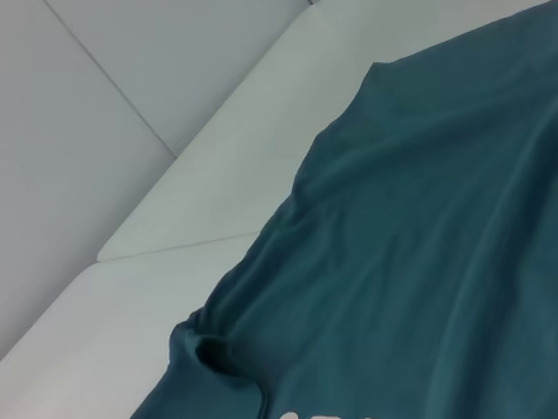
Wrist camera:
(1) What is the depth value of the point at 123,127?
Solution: 105.7 cm
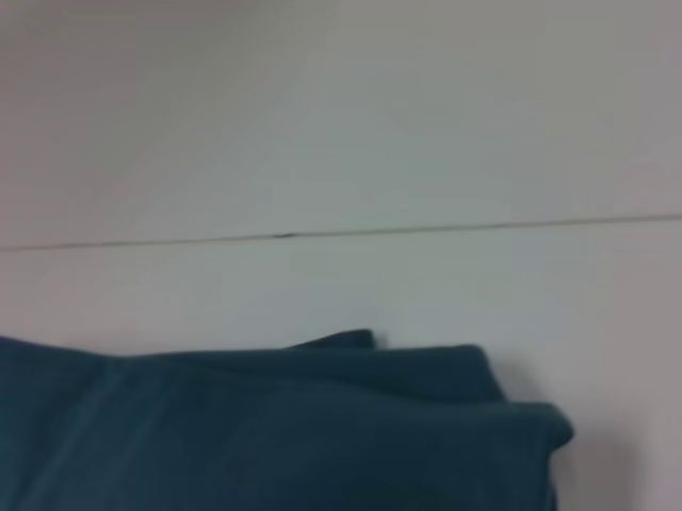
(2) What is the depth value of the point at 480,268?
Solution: 31.1 cm
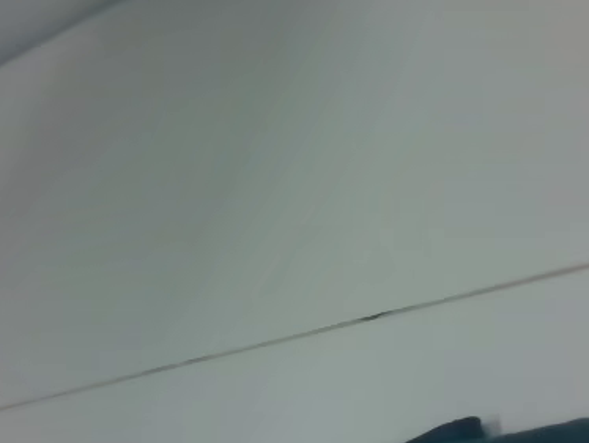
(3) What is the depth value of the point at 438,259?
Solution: 45.7 cm
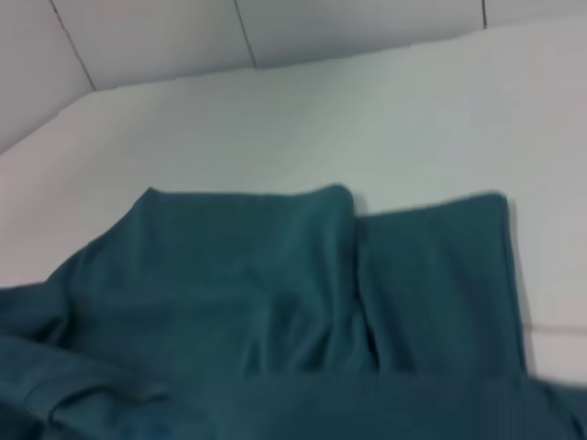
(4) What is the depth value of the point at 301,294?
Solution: 44.7 cm
